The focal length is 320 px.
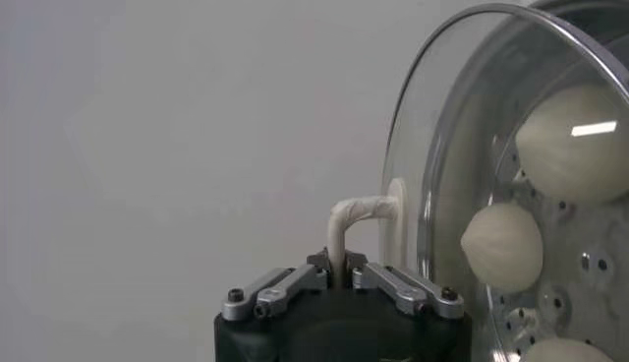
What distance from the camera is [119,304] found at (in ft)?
1.626

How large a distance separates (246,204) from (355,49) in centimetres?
28.8

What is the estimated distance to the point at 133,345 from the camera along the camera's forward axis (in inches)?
19.74

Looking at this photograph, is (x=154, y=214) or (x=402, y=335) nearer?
(x=402, y=335)

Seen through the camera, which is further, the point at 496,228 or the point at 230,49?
the point at 230,49

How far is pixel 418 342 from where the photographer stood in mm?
130

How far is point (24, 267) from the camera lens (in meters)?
0.475

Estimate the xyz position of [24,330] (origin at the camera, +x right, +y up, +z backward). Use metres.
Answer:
(-0.440, -0.222, -0.484)

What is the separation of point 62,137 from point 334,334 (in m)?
0.514

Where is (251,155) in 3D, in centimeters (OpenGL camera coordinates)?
(-9.9, 4.0, -49.1)

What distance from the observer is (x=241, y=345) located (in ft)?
0.437

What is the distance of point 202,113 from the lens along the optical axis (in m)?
0.483

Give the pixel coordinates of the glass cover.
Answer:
(442, 148)

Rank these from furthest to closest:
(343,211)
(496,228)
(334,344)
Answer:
(496,228) → (343,211) → (334,344)

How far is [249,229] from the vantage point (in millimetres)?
498

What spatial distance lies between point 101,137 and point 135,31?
6.28 inches

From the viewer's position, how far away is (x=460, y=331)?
0.458 feet

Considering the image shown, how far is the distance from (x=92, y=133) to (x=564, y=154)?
1.793 feet
